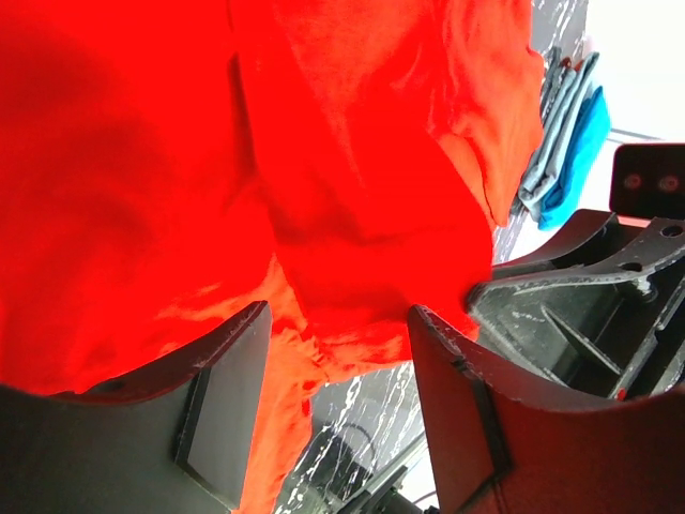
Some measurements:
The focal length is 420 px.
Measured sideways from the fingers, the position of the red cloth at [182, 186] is 51 mm to the left.
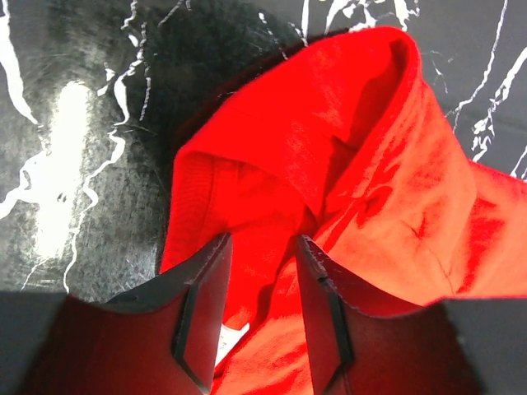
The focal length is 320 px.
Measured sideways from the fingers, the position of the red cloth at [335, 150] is 33 mm to the right.
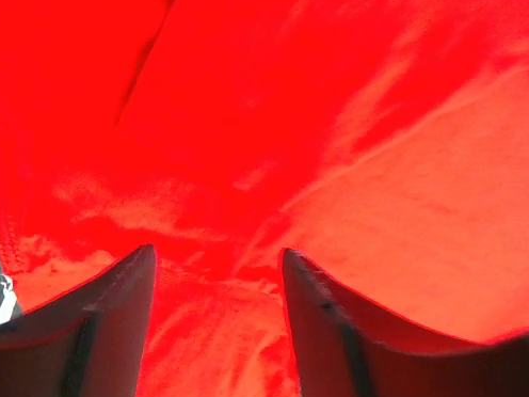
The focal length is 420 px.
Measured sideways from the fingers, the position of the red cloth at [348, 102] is 62 mm to the right.
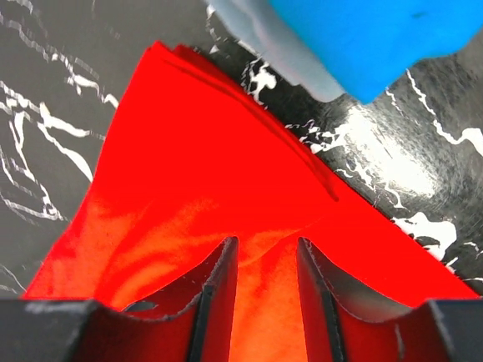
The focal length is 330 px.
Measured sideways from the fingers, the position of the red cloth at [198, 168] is 39 mm to the left.
